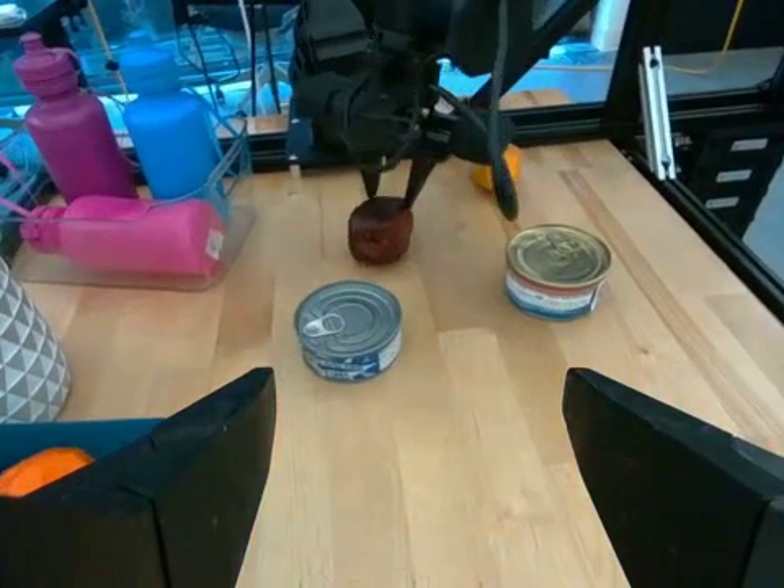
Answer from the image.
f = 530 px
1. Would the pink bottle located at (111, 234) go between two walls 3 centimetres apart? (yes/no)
no
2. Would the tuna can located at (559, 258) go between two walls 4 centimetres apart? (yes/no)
no
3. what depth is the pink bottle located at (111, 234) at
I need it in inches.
19.0 inches
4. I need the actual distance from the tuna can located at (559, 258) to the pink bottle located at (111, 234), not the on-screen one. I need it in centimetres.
39.8 centimetres
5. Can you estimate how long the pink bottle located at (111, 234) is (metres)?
0.198 metres
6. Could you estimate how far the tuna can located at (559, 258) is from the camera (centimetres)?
44.6 centimetres
